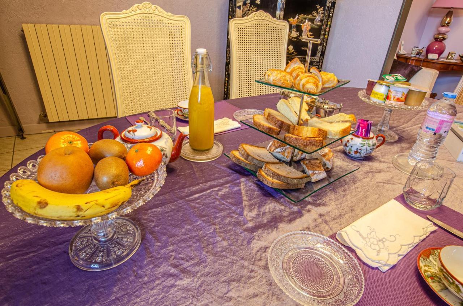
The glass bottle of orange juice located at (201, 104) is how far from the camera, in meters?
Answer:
Roughly 0.755 meters
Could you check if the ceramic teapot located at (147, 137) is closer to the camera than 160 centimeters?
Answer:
Yes
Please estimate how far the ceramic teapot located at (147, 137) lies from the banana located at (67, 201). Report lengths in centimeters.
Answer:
Roughly 25.5 centimeters
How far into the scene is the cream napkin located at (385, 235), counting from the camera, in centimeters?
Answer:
Roughly 58.4 centimeters
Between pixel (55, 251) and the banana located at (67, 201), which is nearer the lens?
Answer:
The banana located at (67, 201)
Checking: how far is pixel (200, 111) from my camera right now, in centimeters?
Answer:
Roughly 76.0 centimeters
